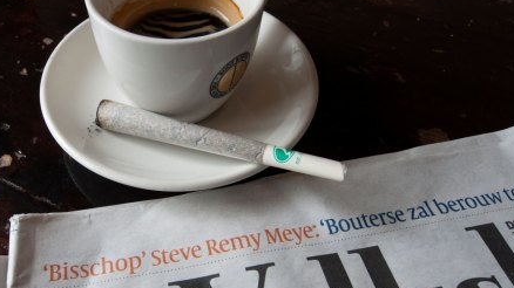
### How much does the white saucer at <169, 165> measure along its longest side? Round it. Tell me briefly.
Best guess, 11 cm.

